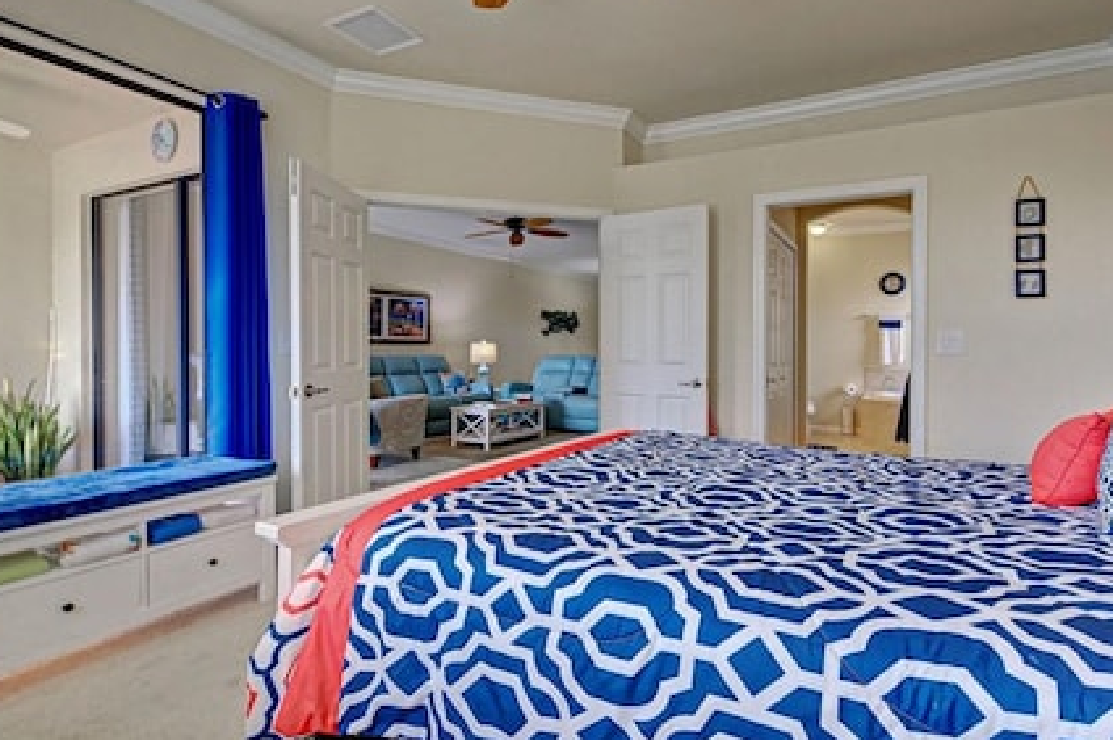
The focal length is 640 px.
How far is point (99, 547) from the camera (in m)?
2.275
